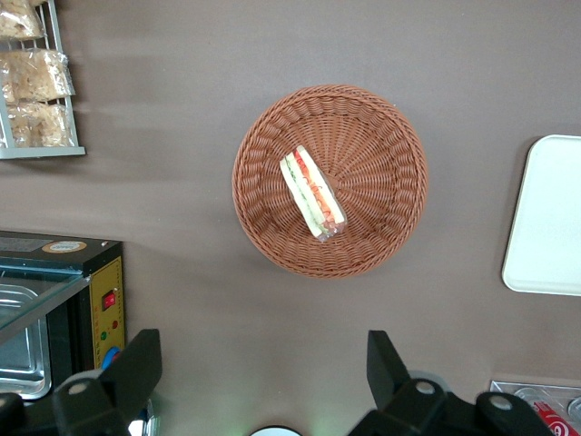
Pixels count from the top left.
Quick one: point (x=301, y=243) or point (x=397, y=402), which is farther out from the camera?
point (x=301, y=243)
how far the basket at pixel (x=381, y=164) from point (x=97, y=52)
48.2cm
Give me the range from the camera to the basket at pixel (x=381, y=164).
56.1cm
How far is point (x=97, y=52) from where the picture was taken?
54.9cm
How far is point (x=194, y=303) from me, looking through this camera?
64.7cm
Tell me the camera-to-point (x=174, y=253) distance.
62.5cm
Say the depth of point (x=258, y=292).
63.6cm
